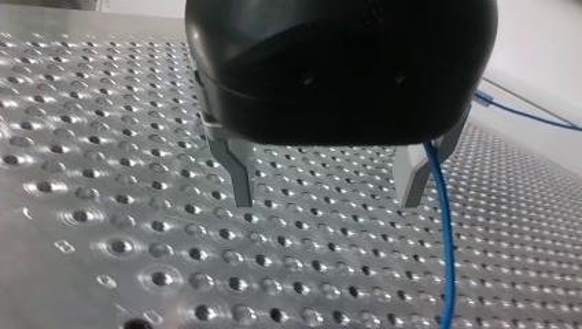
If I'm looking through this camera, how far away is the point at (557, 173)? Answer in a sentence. Its depth is about 59.4 cm.
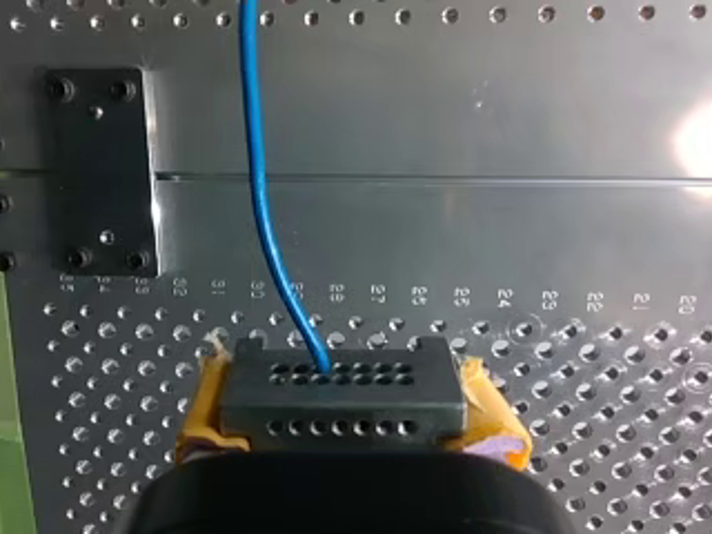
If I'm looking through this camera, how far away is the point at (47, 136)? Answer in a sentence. Its depth is about 32.1 cm.
